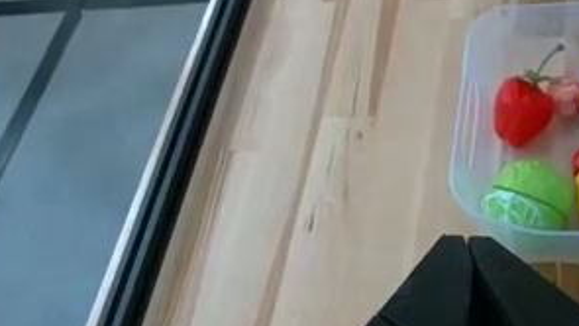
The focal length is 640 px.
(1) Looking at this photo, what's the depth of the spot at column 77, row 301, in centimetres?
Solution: 155.9 cm
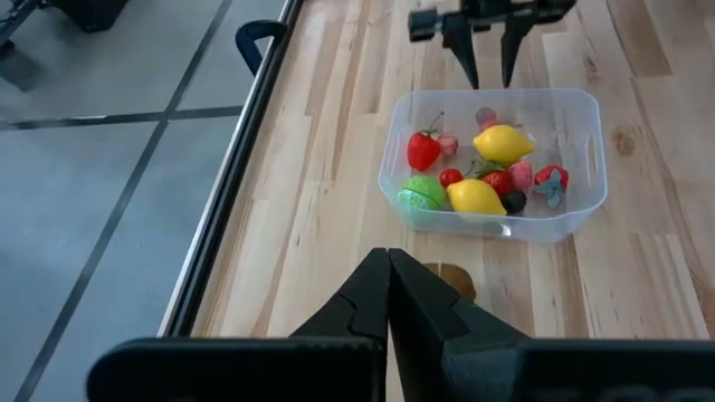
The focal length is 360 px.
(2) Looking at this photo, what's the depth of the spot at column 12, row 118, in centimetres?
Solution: 227.5 cm
